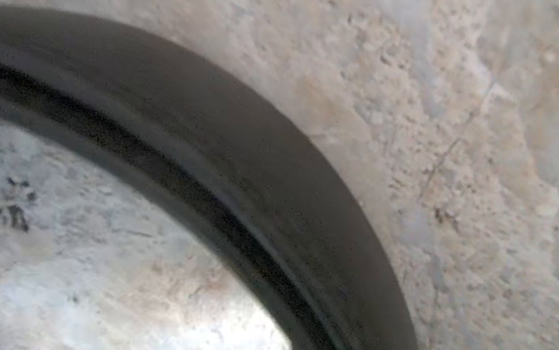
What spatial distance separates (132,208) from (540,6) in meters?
0.09

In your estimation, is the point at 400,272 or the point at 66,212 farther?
the point at 66,212

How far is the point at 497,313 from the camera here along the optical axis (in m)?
0.09

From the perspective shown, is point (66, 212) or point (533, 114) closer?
point (533, 114)

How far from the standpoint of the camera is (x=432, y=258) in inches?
3.52

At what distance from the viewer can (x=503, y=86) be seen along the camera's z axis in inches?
3.07

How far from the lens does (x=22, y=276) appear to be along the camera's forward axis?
0.398 feet

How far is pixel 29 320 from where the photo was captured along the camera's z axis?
12.4 cm

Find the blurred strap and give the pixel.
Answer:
[209,128]

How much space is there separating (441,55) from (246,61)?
0.04 meters

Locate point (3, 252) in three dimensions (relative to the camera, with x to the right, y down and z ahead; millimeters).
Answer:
(-59, 16, 121)

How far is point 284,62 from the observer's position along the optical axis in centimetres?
9.1

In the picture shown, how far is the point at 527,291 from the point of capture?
0.08m

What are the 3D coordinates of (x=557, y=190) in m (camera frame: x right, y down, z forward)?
(0.053, 0.003, 0.078)

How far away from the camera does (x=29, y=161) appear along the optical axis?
0.372 feet

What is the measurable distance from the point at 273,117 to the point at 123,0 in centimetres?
3.7

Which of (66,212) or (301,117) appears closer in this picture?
(301,117)
